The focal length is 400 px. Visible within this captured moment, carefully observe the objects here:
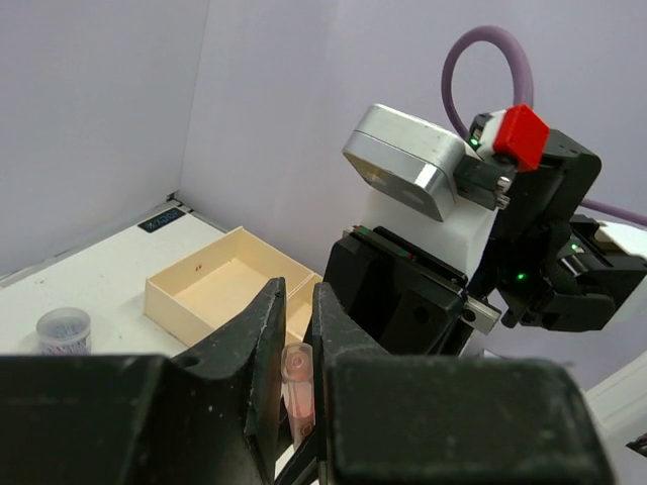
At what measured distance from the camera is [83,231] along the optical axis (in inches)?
27.39

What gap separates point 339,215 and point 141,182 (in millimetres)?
393

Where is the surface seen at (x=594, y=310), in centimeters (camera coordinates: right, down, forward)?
(17.4, 4.0, 24.4)

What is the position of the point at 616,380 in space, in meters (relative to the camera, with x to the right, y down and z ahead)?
(0.329, 0.147, 0.430)

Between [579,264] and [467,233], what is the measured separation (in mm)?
133

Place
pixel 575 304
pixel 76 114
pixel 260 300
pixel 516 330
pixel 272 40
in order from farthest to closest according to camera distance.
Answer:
pixel 516 330, pixel 272 40, pixel 76 114, pixel 575 304, pixel 260 300

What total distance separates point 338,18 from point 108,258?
544 mm

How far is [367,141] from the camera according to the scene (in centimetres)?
14.7

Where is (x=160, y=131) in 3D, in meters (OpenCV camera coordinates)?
(-0.296, -0.218, 0.750)

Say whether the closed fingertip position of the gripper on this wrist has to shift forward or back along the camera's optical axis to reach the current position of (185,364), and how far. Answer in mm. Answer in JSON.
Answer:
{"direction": "back", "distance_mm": 77}

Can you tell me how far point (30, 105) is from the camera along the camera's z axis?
1.654 ft

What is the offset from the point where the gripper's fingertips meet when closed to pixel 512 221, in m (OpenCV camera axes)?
(0.111, -0.030, 0.064)

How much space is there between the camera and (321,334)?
0.093m

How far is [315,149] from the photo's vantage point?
2.456ft

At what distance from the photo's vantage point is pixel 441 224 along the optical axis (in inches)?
6.63

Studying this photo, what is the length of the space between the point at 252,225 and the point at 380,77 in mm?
413

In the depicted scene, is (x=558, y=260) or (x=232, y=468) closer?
(x=232, y=468)

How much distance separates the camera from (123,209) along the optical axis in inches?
30.19

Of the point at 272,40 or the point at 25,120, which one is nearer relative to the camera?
the point at 25,120

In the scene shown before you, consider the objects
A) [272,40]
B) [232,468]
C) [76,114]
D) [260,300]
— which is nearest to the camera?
[232,468]

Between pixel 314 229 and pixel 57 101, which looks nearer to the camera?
pixel 57 101

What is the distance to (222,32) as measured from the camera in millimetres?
727

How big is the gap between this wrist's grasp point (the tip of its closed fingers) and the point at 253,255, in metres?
0.618

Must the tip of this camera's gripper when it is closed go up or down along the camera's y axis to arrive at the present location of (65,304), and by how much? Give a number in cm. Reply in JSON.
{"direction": "down", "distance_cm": 6.6}

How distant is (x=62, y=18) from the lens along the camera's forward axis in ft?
1.594

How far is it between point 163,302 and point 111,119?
0.309 metres

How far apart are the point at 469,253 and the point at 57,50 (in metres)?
0.574
